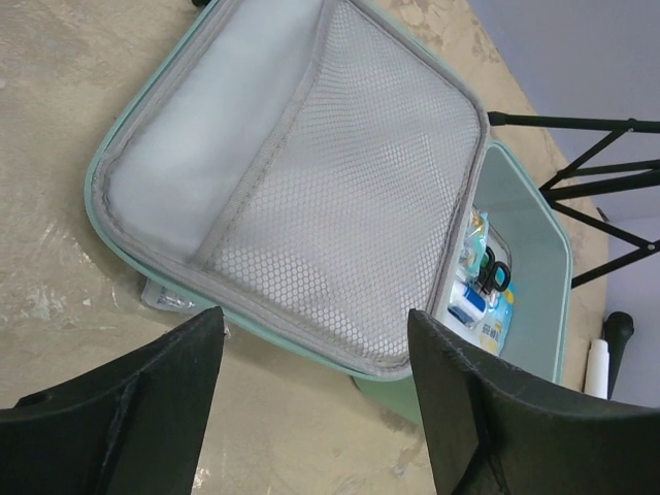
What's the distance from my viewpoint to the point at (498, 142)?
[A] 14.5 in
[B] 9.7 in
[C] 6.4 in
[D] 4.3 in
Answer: [A]
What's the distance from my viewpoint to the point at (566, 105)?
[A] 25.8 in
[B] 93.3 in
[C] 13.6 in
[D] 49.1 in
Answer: [A]
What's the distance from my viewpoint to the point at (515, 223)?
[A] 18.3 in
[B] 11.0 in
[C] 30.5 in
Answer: [A]
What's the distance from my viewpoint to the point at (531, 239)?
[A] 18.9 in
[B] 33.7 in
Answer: [A]
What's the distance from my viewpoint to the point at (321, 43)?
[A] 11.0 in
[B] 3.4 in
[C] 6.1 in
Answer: [A]
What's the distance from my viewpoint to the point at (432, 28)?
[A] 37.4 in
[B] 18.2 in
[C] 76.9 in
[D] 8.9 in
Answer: [B]
